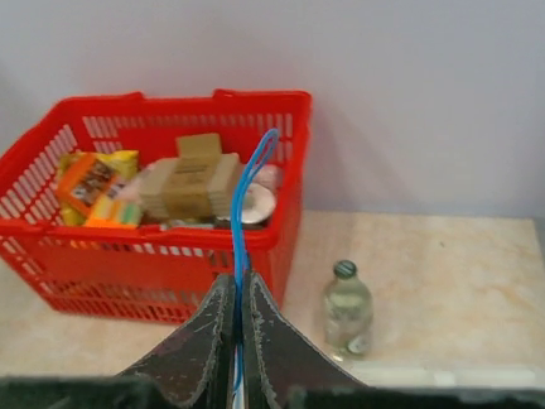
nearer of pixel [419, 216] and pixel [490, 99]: pixel [490, 99]
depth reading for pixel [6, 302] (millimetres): 831
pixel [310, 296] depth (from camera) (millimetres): 768
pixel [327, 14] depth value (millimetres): 694
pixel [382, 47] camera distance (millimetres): 711
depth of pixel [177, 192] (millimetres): 746
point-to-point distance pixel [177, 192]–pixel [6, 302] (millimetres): 377
